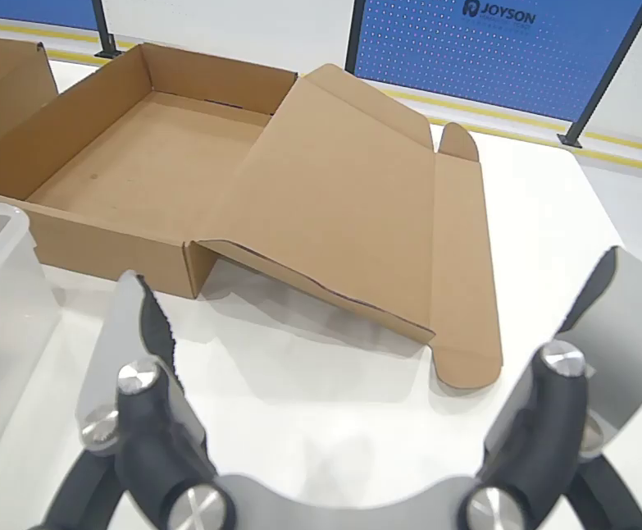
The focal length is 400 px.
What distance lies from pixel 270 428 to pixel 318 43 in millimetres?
2416

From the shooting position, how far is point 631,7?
1.782 metres

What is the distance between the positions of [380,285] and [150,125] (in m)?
0.372

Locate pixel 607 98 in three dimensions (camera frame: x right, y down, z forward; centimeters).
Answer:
(171.2, -99.8, 213.1)

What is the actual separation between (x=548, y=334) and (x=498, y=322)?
5.0 cm

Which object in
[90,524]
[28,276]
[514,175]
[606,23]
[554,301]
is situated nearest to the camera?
[90,524]

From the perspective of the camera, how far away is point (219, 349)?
309mm

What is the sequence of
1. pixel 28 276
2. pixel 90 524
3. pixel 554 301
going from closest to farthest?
pixel 90 524
pixel 28 276
pixel 554 301

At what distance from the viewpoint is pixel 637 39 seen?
1871 mm

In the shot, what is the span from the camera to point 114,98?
48.3 cm

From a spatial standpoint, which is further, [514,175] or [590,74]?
[590,74]

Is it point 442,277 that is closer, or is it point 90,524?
point 90,524

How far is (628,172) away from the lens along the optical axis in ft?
6.918

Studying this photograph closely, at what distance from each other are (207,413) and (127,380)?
21.1 cm

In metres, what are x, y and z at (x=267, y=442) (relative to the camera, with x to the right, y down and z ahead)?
(-0.035, 0.119, 0.268)

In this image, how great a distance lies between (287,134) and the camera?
40.2 cm

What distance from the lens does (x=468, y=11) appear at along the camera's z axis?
1972mm

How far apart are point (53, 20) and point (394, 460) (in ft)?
10.359

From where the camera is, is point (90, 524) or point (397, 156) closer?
point (90, 524)

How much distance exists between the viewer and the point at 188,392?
0.936 feet

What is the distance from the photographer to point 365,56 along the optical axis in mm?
2250

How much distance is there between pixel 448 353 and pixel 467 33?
231.9 cm

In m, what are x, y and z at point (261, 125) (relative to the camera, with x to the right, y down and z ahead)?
(-0.077, -0.184, 0.522)
